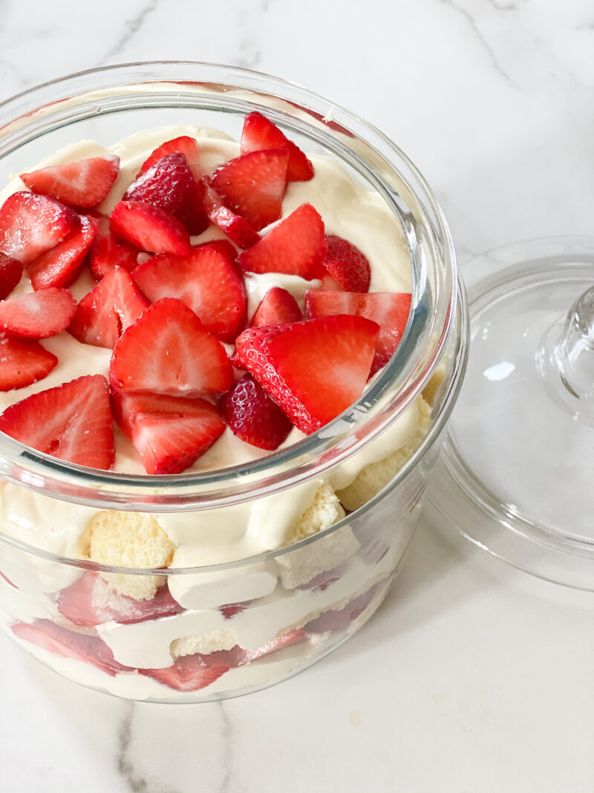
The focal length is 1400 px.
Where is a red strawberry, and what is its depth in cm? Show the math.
Position in the image: (310, 365)
Edges: (247, 368), (370, 362)
Size in the image = sqrt((370 - 247)^2 + (368 - 362)^2) = 123 px
True size ≈ 4.0 cm
Depth = focal length * true size / size in the image = 1400 * 4.0 / 123 = 45.5 cm
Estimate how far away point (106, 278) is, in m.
0.485
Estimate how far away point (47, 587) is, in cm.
45.7
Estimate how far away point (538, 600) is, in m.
0.550
